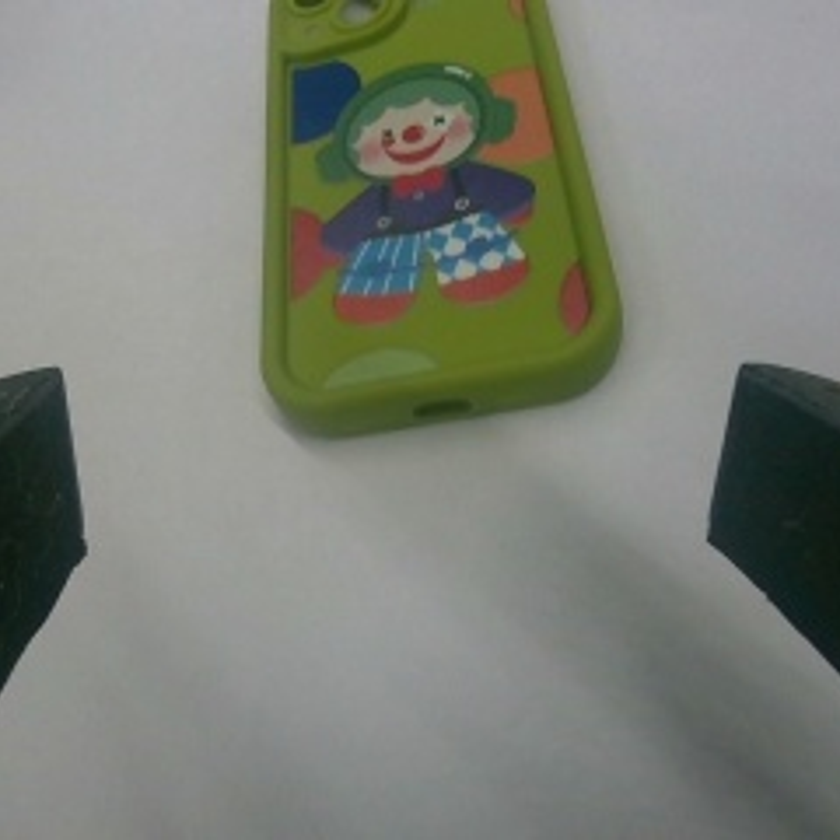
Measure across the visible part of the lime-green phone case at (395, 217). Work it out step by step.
True span: about 7.6 cm
Edge pixels: (267, 217), (596, 217)
Apparent span = 596 - 267 = 329 px
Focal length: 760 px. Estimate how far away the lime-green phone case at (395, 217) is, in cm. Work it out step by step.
Distance from the camera = focal length * true span / apparent span = 760 * 7.6 / 329 = 17.6 cm
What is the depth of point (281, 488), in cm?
16.6
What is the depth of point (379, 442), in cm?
16.3
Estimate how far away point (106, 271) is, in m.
0.212
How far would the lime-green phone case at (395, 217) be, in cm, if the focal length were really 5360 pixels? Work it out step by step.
Distance from the camera = focal length * true span / apparent span = 5360 * 7.6 / 329 = 123.8 cm
